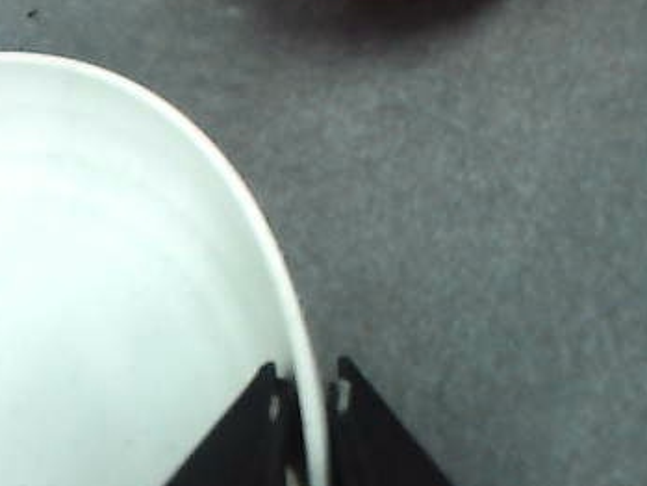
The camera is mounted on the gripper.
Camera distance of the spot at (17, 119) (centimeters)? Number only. 16.2
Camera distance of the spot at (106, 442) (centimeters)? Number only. 15.3
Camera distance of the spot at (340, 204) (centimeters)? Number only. 16.4
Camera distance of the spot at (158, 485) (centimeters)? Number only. 14.6
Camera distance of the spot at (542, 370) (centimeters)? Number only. 14.4
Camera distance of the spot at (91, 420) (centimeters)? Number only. 15.6
